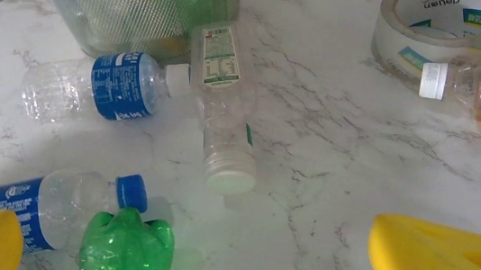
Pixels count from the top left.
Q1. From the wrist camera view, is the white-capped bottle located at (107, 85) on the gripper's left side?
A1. Yes.

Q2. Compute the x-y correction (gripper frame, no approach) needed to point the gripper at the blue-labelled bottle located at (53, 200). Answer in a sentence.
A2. It's 0.101 meters to the left and 0.102 meters down in the gripper's frame.

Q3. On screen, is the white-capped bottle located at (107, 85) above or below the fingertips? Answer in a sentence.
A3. In the camera image, the white-capped bottle located at (107, 85) is above the fingertips.

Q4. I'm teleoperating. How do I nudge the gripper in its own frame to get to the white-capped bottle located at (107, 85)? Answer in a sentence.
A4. In the tool frame, the offset from the fingertips to the white-capped bottle located at (107, 85) is 0.079 meters to the left, 0.053 meters down and 0.223 meters forward.

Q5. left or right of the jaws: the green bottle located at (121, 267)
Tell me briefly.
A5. Looks like left.

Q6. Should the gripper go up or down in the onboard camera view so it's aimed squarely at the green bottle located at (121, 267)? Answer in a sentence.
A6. Move the hand down.

